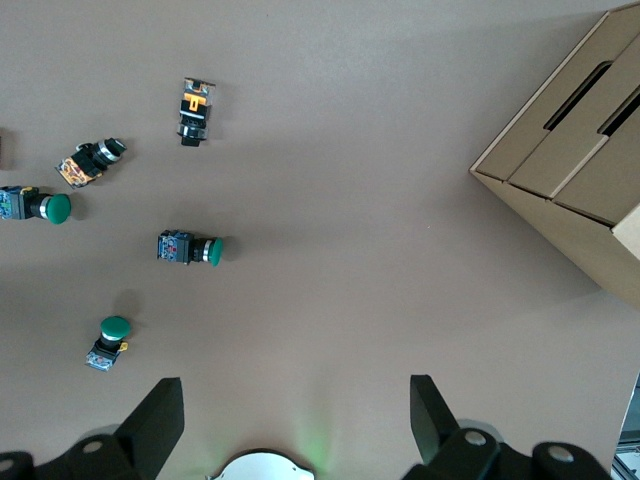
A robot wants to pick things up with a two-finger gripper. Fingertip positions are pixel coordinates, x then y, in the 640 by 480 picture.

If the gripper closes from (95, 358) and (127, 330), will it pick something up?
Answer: No

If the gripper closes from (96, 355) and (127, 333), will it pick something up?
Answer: No

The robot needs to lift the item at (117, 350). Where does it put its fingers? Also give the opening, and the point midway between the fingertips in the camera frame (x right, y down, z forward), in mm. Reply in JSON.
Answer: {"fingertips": [[86, 330], [139, 355]], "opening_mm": 82, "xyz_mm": [-307, 149, 563]}

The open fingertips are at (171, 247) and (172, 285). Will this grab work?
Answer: No

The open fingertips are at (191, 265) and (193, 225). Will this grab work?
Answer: Yes

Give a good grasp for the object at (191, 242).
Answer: [[191, 225], [192, 264]]

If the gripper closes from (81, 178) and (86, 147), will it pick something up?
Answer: No

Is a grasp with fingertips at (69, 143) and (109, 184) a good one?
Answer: Yes

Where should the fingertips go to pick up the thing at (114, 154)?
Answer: [[77, 138], [113, 176]]

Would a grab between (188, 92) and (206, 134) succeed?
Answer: No

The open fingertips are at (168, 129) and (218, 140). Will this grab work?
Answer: Yes

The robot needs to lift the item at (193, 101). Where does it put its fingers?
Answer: [[176, 108], [218, 119]]

